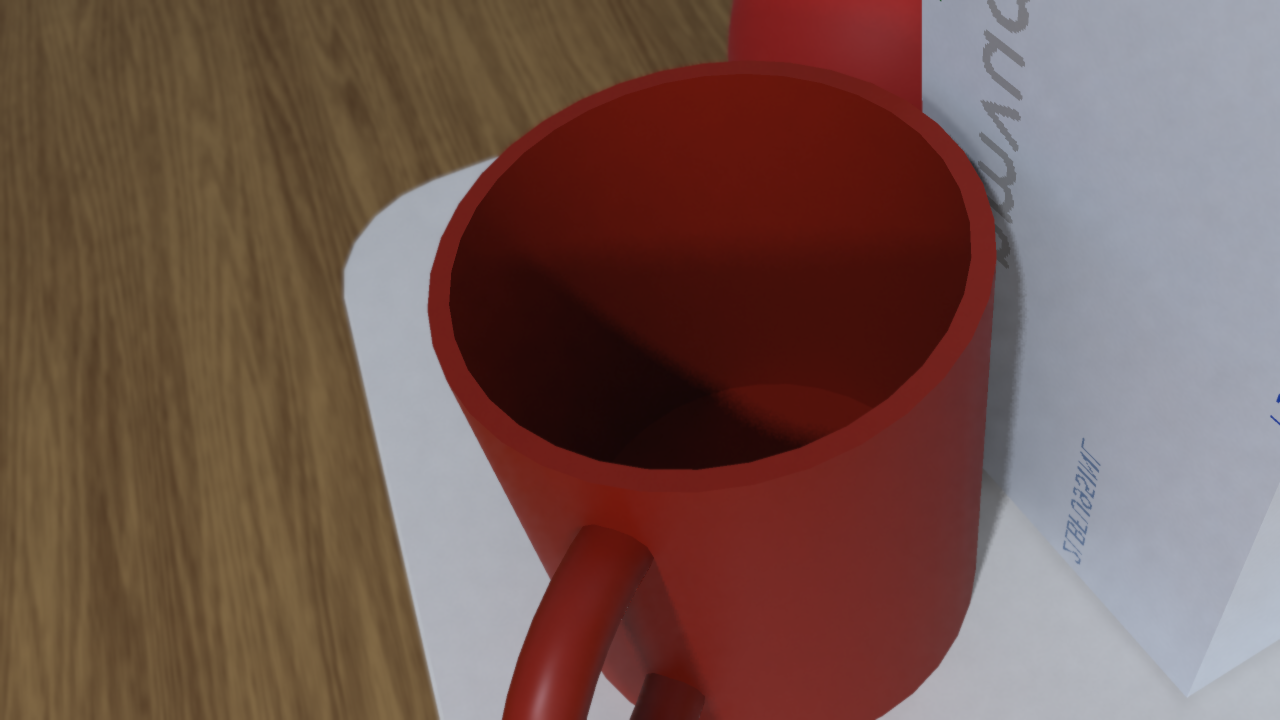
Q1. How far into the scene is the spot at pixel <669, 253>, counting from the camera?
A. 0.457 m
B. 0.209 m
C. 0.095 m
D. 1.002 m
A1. B. 0.209 m

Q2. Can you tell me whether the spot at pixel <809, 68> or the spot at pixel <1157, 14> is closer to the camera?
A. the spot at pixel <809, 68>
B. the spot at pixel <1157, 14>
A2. B. the spot at pixel <1157, 14>

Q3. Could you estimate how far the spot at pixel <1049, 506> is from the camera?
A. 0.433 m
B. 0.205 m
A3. B. 0.205 m

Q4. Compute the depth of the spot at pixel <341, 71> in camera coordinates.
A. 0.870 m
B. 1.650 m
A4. A. 0.870 m

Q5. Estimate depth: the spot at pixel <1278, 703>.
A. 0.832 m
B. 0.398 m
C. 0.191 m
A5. C. 0.191 m

